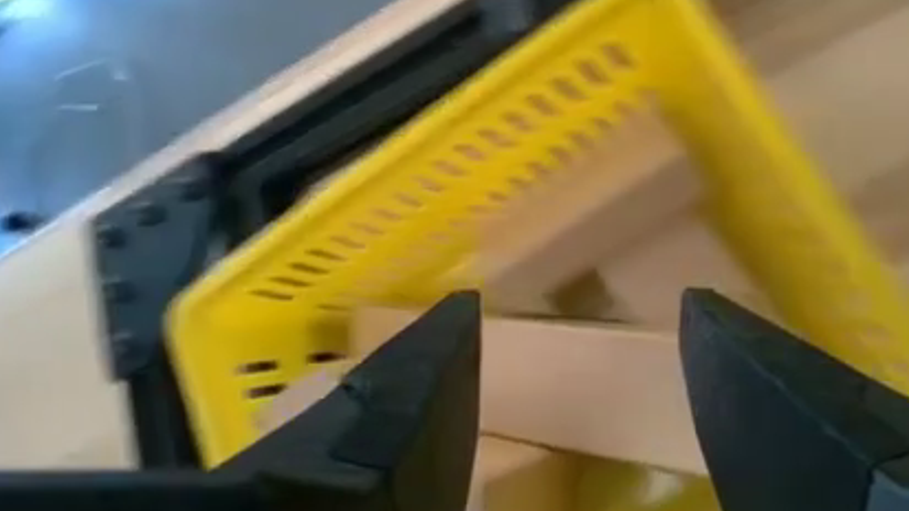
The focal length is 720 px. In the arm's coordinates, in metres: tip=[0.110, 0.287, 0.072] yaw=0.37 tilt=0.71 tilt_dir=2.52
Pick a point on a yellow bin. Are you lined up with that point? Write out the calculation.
Yellow bin: at (564, 131)
Where the gripper would land if it went straight down: (665, 337)
Gap right in the picture ~ -0.025 m
Gap up in the picture ~ 0.052 m
Picture right, in the arm's axes = (cos(yaw), sin(yaw)) = (cos(0.37), sin(0.37)) = (0.932, 0.362)
Picture up, in the arm's axes = (-sin(yaw), cos(yaw)) = (-0.362, 0.932)
Move = gap right * picture right + gap up * picture up = -0.025 * (0.932, 0.362) + 0.052 * (-0.362, 0.932) = (-0.042, 0.039) m
Target = tip + move = (0.110, 0.287) + (-0.042, 0.039) = (0.068, 0.326) m
Distance to move = sqrt((-0.042)**2 + 0.039**2) = 0.057 m
Lined up (within 0.02 m)? 0.057 >= 0.02, so no
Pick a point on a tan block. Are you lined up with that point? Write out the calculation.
Tan block: at (573, 393)
Where the gripper would land if it went straight down: (665, 337)
Gap right in the picture ~ -0.020 m
Gap up in the picture ~ -0.011 m
Picture right, in the arm's axes = (cos(yaw), sin(yaw)) = (cos(0.37), sin(0.37)) = (0.932, 0.362)
Picture up, in the arm's axes = (-sin(yaw), cos(yaw)) = (-0.362, 0.932)
Move = gap right * picture right + gap up * picture up = -0.020 * (0.932, 0.362) + (-0.011) * (-0.362, 0.932) = (-0.015, -0.017) m
Target = tip + move = (0.110, 0.287) + (-0.015, -0.017) = (0.095, 0.270) m
Distance to move = sqrt((-0.015)**2 + (-0.017)**2) = 0.023 m
Lined up (within 0.02 m)? 0.023 >= 0.02, so no
